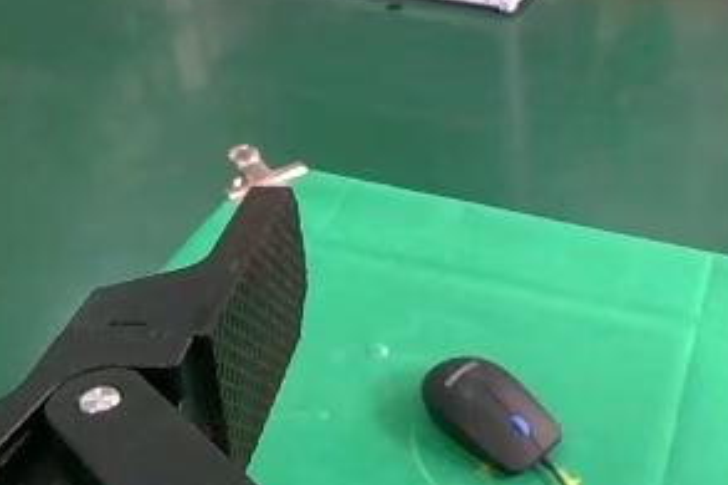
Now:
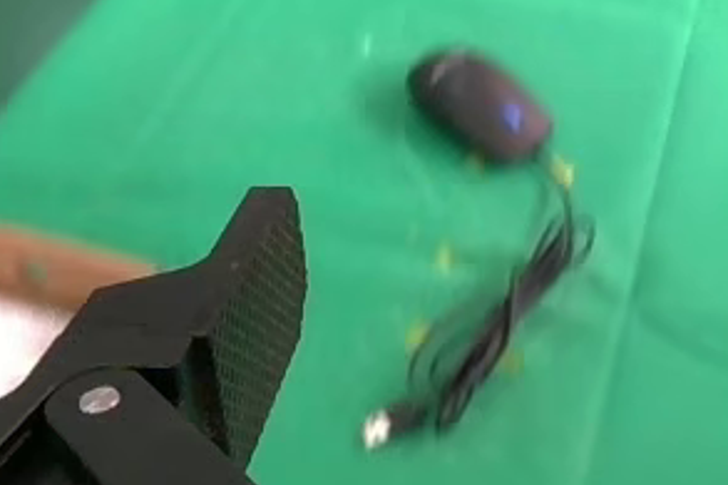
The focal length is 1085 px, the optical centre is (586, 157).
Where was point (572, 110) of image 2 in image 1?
[580, 419]
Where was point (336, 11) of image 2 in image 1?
[356, 314]
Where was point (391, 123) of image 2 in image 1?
[403, 431]
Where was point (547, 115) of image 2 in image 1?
[556, 423]
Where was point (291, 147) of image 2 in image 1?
[304, 449]
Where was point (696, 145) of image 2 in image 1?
[701, 453]
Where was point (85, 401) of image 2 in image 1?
on the gripper
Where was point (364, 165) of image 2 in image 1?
[376, 471]
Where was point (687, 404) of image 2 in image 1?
out of view
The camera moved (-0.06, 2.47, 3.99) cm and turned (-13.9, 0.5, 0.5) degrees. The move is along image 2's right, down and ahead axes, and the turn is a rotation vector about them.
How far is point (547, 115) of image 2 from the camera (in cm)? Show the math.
In image 1: (556, 423)
Lens distortion: small
Corrected for the turn = (556, 423) rotated by (13.9, -0.5, -0.5) degrees = (549, 155)
Parallax in y = 155 - 115 = 40 px
Pixels from centre = 155 - 157 = -2 px
Depth = (focal length × move down - pixels from centre × move ahead) / parallax = (1085 × 2.47 - (-2) × 3.99) / 40 = (2679.95 - (-7.98)) / 40 = 2687.93 / 40 = 67.2 cm
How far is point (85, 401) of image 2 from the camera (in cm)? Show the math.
In image 1: it moves with the camera, so can't triangulate
Depth ≈ 10.5 cm
